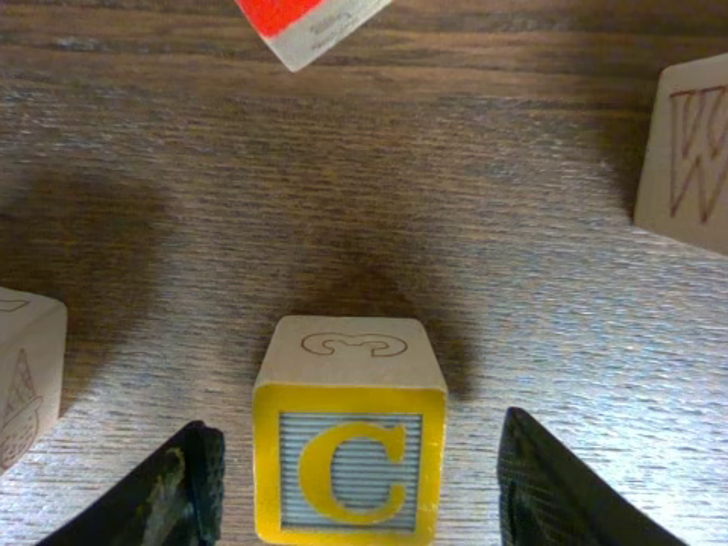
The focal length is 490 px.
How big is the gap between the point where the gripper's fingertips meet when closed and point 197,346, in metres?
0.042

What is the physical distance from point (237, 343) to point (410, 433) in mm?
50

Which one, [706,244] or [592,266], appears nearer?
[706,244]

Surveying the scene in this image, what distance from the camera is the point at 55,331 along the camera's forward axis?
106 millimetres

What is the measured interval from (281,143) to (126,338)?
5.7 cm

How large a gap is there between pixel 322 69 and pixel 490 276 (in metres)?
0.057

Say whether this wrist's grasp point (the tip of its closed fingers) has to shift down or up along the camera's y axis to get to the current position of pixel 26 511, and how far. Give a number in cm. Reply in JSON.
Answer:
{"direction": "down", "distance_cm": 2.7}

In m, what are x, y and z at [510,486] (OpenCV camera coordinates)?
(0.026, 0.038, 0.088)

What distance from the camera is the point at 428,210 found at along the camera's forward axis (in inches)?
4.22

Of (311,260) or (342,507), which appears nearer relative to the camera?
(342,507)

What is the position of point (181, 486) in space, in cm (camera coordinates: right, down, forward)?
(-2.9, 3.4, 7.6)

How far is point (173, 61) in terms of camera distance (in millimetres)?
98

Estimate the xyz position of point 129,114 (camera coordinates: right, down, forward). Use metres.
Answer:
(-0.049, -0.033, 0.101)

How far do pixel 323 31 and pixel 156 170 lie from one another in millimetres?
45

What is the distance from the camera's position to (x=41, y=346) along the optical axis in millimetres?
101

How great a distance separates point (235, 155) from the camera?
10.3 cm

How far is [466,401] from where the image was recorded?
117 millimetres

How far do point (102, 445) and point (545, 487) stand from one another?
10.1 centimetres

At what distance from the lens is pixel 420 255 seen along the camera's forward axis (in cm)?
10.9

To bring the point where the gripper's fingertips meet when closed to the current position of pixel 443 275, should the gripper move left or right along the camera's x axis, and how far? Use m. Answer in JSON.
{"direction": "right", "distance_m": 0.022}

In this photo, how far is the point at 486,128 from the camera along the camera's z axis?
0.103 m

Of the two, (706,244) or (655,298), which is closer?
(706,244)

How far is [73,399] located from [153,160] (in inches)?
2.40

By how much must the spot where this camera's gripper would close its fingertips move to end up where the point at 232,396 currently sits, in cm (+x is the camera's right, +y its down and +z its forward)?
(-2.6, -0.5, 2.0)

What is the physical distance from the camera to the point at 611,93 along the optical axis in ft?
0.333
